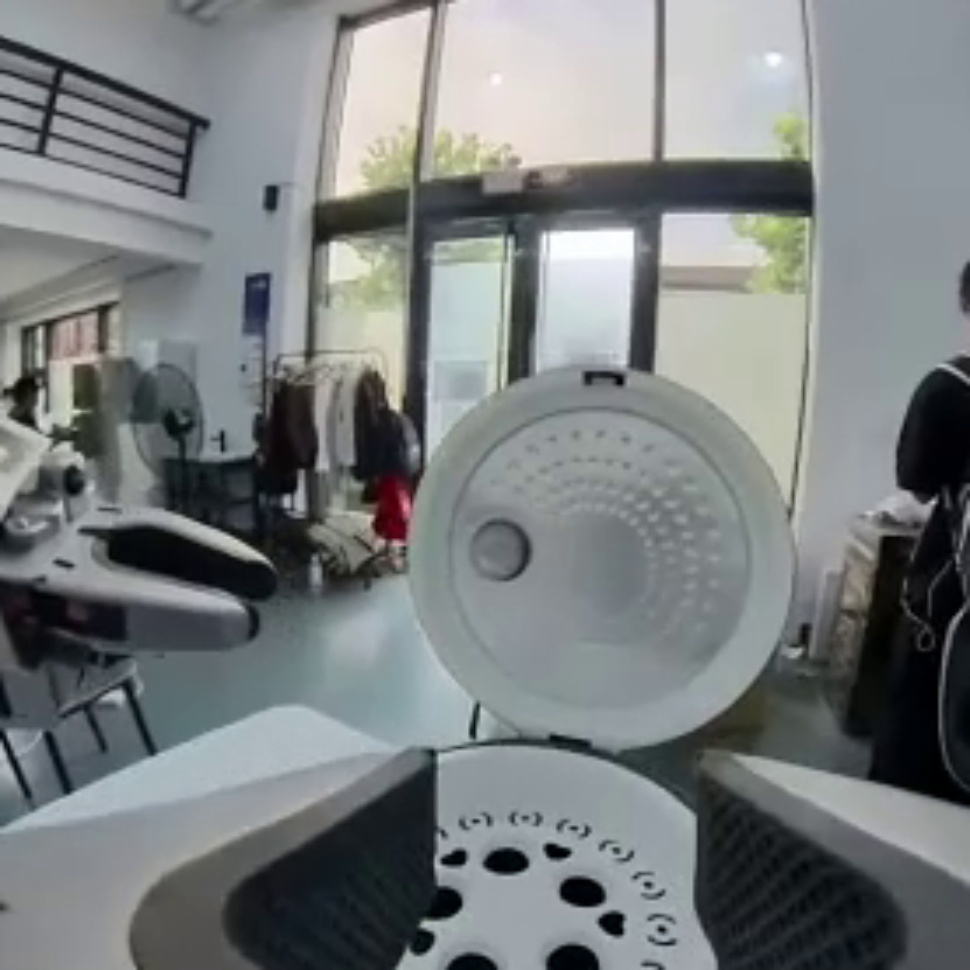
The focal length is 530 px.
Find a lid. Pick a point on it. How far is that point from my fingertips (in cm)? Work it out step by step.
Where the fingertips would meet: at (523, 747), depth ≈ 10.7 cm
Lid: at (600, 534), depth ≈ 36.6 cm
Ahead = object depth - fingertip depth = 36.6 - 10.7 = 25.9 cm
Right of the fingertips ≈ 3.8 cm
Down from the fingertips ≈ -2.8 cm
Straight-line distance = √(ahead² + right² + down²) = √(25.9² + 3.8² + (-2.8)²) = 26.3 cm
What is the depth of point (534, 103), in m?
3.075
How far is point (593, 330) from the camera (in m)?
3.191
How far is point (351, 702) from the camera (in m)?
2.069
